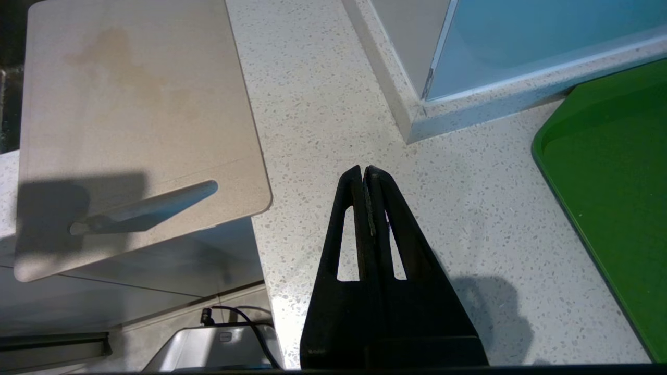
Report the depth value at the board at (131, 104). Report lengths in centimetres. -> 36.8
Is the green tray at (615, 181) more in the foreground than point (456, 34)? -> no
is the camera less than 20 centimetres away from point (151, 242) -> no
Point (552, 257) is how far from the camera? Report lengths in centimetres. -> 28.6
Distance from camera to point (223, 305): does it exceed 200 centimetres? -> no
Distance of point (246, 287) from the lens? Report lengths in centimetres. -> 108.5
